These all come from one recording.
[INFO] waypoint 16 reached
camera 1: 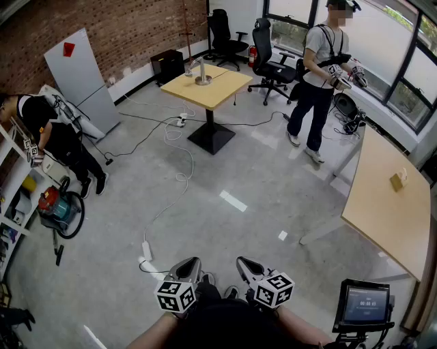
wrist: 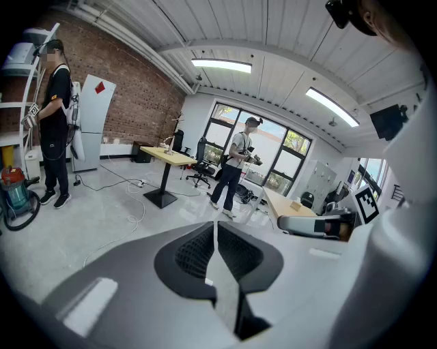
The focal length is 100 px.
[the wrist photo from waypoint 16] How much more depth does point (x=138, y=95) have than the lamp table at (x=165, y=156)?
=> 62 cm.
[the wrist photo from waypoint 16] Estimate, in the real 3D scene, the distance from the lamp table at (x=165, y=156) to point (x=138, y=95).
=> 221 cm.
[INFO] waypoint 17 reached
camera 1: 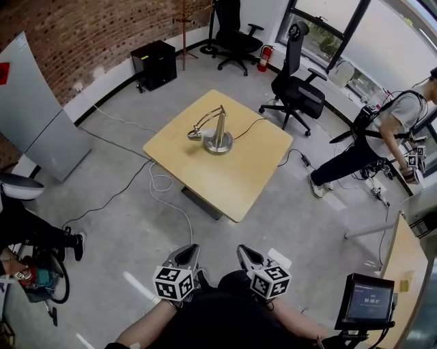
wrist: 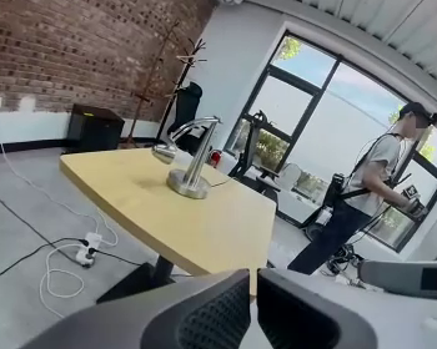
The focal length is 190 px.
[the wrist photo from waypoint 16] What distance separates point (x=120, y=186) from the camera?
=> 127 cm.
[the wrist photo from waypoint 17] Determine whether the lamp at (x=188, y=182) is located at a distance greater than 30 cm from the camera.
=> Yes.
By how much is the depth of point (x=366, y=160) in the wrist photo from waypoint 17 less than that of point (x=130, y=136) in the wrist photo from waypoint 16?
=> 122 cm.
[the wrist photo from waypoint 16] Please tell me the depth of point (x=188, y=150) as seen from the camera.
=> 359 cm.
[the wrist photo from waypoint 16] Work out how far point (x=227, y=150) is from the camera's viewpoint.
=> 353 cm.
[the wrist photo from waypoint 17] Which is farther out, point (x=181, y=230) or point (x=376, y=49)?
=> Point (x=376, y=49).
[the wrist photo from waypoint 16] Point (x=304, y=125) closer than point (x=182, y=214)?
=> No.
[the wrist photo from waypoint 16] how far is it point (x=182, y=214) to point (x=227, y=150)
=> 268 cm.
